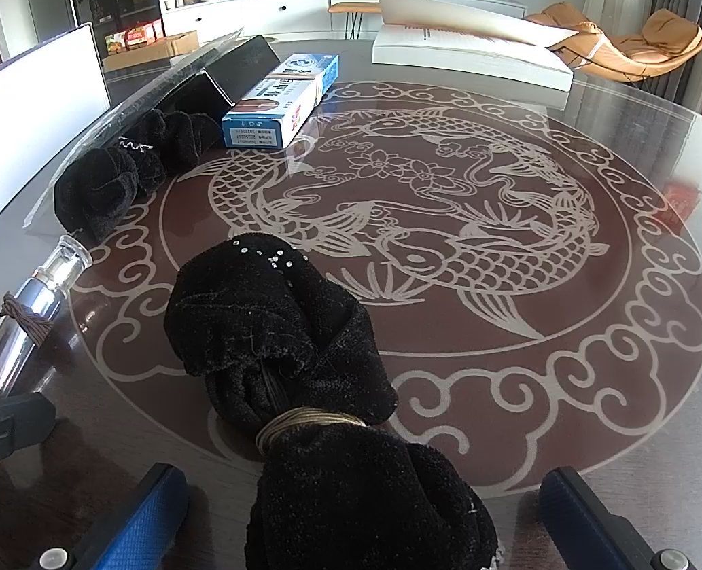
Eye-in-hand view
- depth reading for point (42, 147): 273 mm
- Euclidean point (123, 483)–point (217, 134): 204 mm
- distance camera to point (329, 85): 317 mm
